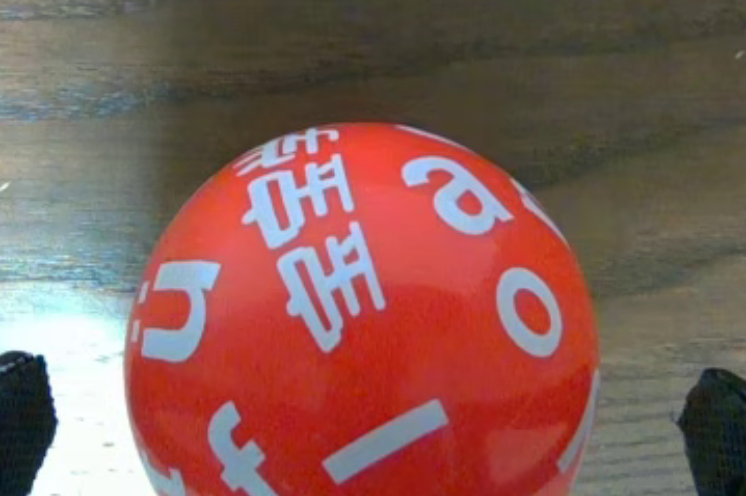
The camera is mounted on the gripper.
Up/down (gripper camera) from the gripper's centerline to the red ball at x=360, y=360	Up.
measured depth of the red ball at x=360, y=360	6.8 cm.
